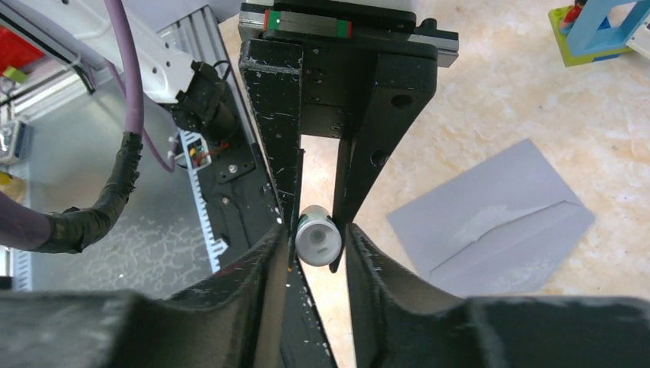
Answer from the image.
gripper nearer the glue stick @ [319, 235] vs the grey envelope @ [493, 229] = the glue stick
